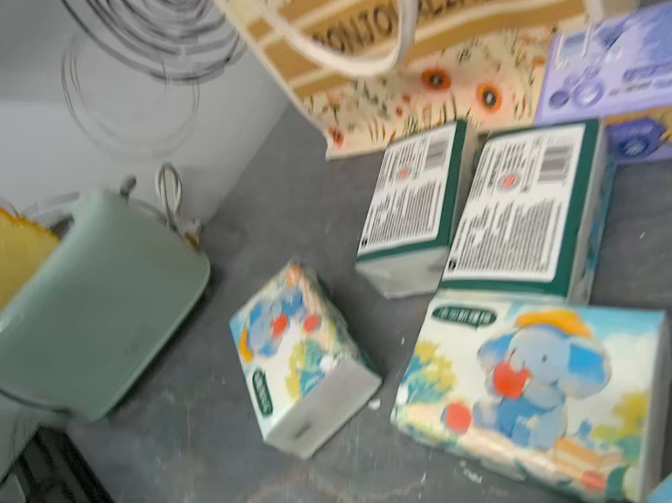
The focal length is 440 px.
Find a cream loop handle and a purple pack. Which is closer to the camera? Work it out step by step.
Cream loop handle: at (353, 65), depth: about 40.9 cm
Purple pack: at (661, 70), depth: about 29.8 cm
Compare the depths: 29.8 < 40.9
Answer: purple pack
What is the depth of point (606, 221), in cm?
33.1
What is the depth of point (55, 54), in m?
0.61
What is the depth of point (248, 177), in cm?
72.8
